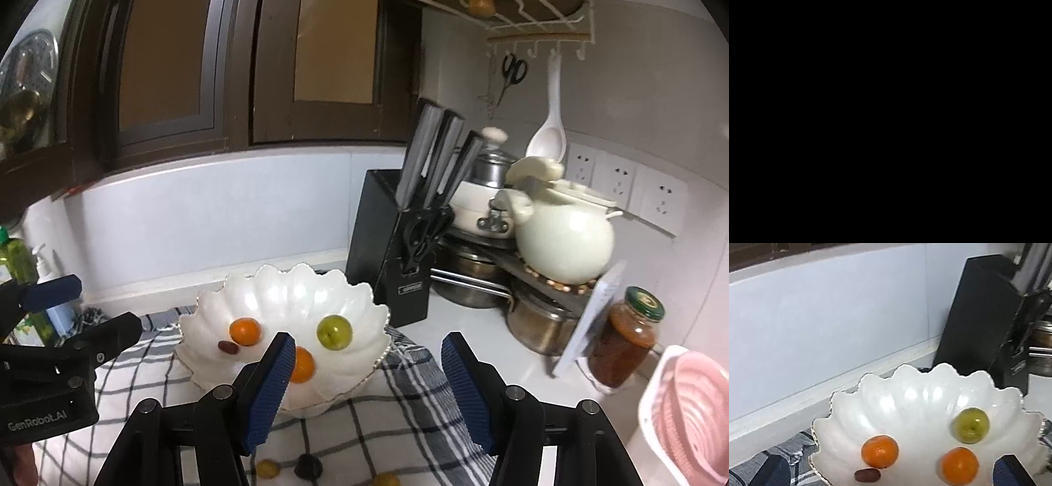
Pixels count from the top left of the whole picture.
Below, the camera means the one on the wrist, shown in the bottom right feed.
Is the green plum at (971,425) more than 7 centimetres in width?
no

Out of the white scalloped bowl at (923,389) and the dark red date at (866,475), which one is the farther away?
the white scalloped bowl

